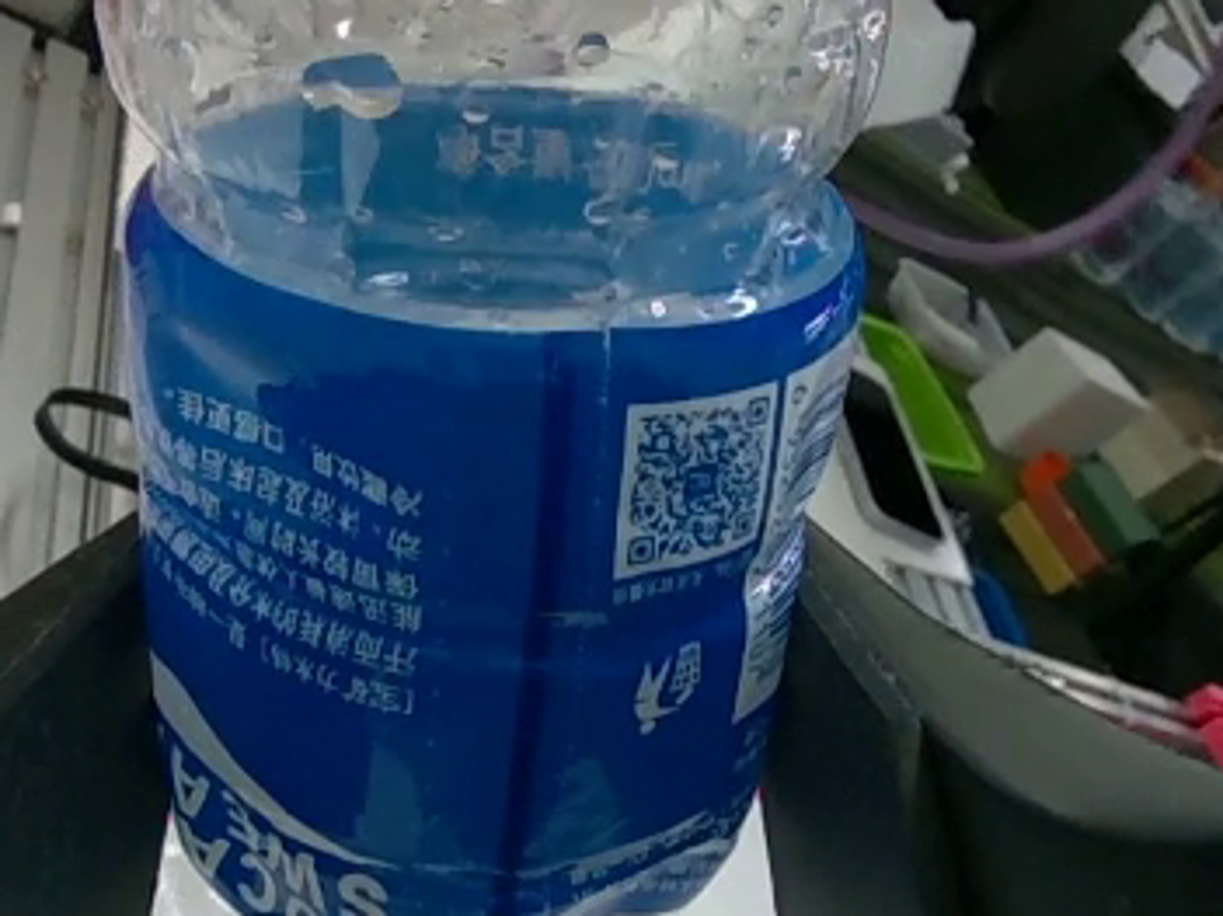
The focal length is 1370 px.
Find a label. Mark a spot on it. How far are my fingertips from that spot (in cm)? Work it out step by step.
Where the fingertips would meet: pixel (464, 538), depth ≈ 14.9 cm
Label: pixel (475, 576), depth ≈ 9.5 cm
Ahead = object depth - fingertip depth = 9.5 - 14.9 = -5.4 cm
Right of the fingertips ≈ 0.3 cm
Down from the fingertips ≈ -0.3 cm
Distance = sqrt(ahead^2 + right^2 + down^2) = sqrt((-5.4)^2 + 0.3^2 + (-0.3)^2) = 5.4 cm
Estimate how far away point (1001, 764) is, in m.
0.076
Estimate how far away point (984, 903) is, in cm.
6.9
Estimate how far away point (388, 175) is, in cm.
9.0
